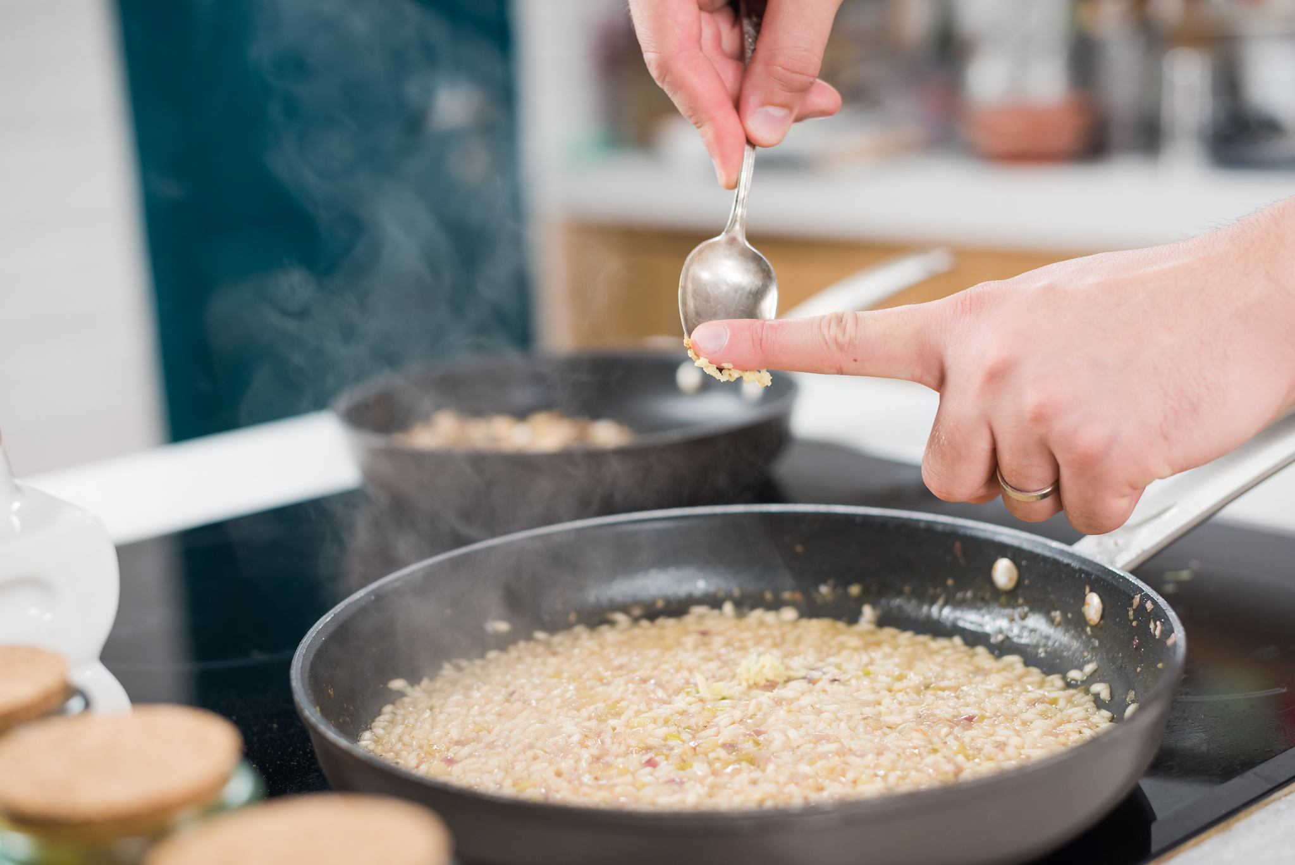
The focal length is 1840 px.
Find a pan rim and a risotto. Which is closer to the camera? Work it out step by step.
Pan rim: pixel (748, 816), depth ≈ 52.1 cm
Risotto: pixel (728, 711), depth ≈ 68.2 cm
Depths: 52.1 < 68.2
Closer: pan rim
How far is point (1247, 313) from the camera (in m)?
0.65
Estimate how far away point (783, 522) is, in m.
0.80
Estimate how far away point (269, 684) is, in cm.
73.4
